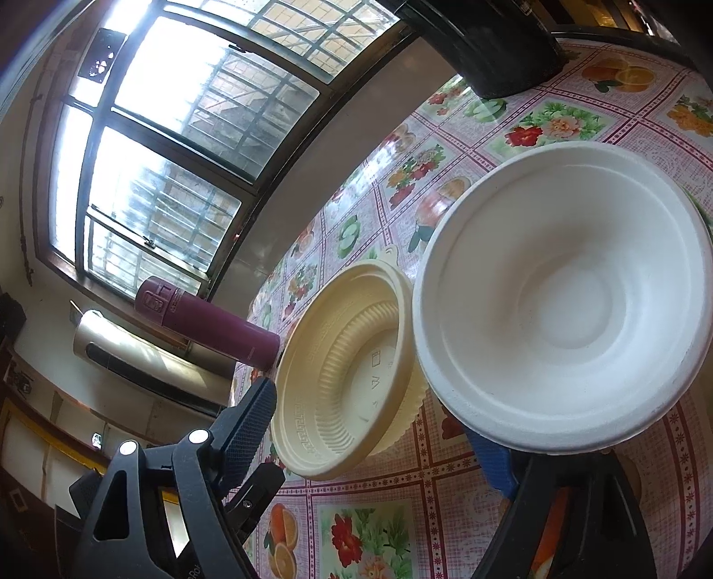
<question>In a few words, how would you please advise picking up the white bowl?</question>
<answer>Grip the rim gently, without squeezing hard.</answer>
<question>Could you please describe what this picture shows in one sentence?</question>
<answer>A tilted indoor view shows a white bowl and a cream bowl near black gripper fingers over a table with a floral and fruit-patterned cover, with a purple cylindrical container and a bright window behind.</answer>
<question>What's the distance from my viewpoint to the point at (219,200), in cm? Roughly is fine.</question>
<answer>125</answer>
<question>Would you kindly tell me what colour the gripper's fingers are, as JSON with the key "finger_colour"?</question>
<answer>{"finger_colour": "black"}</answer>
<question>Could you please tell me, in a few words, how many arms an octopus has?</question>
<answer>Eight arms.</answer>
